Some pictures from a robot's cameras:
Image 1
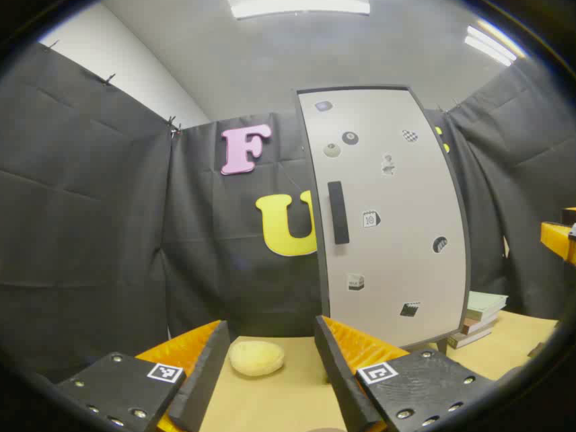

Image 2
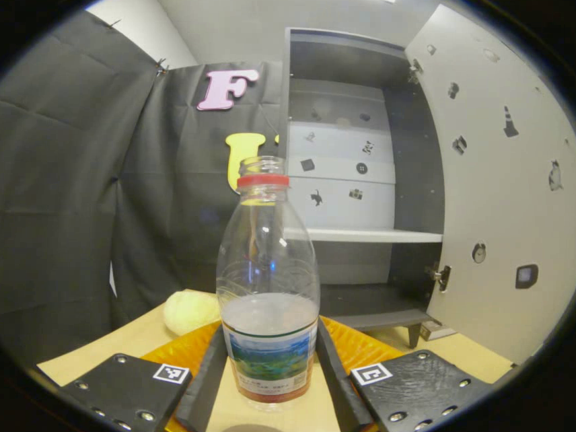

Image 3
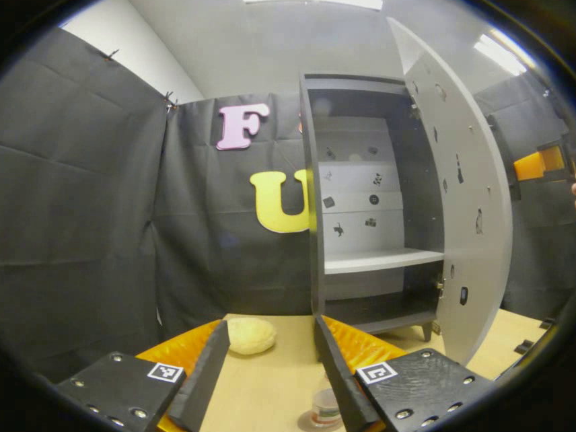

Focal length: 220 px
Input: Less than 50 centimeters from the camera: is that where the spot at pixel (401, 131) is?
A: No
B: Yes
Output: A
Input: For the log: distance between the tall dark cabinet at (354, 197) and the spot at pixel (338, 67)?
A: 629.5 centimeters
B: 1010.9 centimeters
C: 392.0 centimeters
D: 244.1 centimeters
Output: D
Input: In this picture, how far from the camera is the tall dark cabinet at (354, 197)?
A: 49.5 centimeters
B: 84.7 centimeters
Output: B
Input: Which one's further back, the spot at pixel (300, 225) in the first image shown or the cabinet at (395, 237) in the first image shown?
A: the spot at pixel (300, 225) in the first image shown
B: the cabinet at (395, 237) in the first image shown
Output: A
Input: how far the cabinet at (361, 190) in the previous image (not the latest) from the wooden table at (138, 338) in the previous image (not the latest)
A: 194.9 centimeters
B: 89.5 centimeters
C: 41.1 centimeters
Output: B
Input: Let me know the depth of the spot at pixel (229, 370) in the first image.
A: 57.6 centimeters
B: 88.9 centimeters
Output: A
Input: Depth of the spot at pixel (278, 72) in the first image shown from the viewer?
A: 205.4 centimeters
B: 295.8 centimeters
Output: A
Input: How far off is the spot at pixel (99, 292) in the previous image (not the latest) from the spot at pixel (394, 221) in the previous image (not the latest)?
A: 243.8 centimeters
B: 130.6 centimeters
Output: B
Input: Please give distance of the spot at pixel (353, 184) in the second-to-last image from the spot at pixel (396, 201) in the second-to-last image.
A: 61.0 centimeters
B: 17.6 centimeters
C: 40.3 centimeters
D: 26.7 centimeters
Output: B
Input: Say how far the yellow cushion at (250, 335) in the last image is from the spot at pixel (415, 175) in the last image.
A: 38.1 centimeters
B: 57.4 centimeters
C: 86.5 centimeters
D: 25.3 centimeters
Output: C
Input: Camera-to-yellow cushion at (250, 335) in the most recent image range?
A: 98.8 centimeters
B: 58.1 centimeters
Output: B
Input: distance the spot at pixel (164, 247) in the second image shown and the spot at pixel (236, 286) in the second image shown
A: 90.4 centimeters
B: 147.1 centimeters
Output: A
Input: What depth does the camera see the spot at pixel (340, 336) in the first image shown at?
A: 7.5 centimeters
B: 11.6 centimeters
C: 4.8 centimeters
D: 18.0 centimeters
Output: B
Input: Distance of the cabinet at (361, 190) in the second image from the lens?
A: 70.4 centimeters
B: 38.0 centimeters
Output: A
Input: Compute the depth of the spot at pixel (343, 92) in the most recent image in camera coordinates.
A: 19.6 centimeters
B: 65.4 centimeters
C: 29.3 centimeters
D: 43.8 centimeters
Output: B
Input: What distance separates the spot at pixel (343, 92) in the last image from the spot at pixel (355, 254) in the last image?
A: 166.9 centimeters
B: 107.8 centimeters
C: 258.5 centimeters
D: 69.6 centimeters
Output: D
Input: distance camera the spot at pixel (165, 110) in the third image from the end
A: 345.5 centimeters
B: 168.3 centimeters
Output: B
